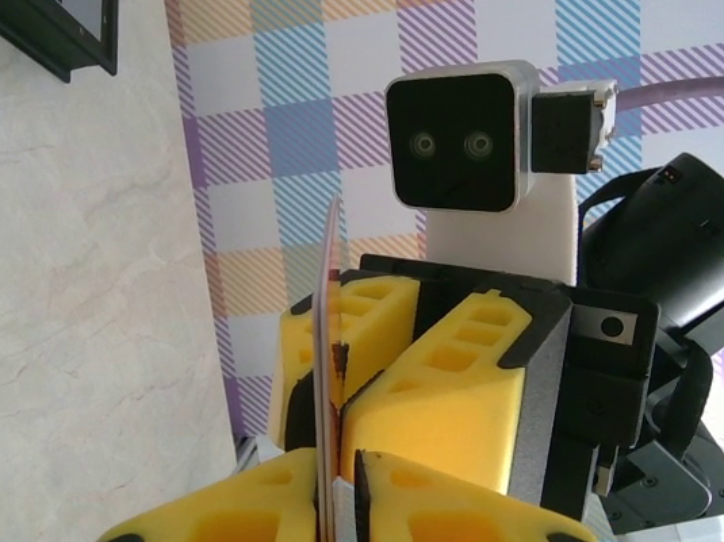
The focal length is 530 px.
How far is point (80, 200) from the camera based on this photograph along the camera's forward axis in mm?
403

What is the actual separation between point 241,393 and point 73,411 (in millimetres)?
370

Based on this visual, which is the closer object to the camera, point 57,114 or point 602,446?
point 602,446

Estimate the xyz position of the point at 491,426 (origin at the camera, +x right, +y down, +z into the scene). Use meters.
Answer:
(0.026, 0.031, 0.108)

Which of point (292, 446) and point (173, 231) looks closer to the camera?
point (292, 446)

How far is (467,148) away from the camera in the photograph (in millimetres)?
159

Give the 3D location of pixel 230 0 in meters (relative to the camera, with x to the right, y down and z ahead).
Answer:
(-0.161, -0.331, 0.644)

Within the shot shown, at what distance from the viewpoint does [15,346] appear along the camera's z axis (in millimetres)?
326

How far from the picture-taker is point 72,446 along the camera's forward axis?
370 mm

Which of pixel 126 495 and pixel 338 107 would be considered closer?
pixel 126 495

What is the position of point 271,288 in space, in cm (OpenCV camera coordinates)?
(-12.1, 2.3, 70.6)

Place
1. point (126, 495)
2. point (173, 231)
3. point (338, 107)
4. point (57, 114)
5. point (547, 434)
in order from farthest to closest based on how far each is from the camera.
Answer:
point (338, 107), point (173, 231), point (126, 495), point (57, 114), point (547, 434)

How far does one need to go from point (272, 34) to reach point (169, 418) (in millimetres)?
462

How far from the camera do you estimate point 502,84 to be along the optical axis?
148 millimetres

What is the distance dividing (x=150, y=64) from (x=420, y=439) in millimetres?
547

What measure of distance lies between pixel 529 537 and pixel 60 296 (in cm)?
38.9

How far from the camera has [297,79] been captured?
654 mm

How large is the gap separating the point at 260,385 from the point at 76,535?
0.373 meters

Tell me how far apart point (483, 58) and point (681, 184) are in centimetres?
46.8

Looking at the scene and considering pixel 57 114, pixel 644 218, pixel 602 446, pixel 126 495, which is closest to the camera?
pixel 602 446

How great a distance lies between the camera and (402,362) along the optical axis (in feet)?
0.373

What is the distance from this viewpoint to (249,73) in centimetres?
65.8

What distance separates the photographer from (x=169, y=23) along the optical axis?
0.652m
